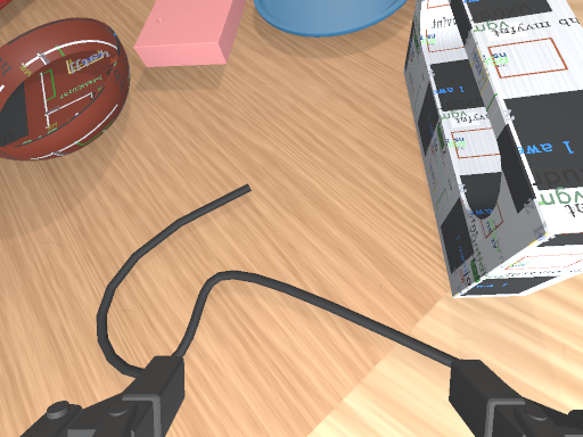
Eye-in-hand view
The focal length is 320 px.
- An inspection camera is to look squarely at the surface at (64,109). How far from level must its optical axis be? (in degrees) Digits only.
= 90
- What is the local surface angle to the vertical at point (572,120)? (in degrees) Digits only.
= 90
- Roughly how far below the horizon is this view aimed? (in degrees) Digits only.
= 63
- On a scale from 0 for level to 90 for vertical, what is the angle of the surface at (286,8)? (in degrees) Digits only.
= 0
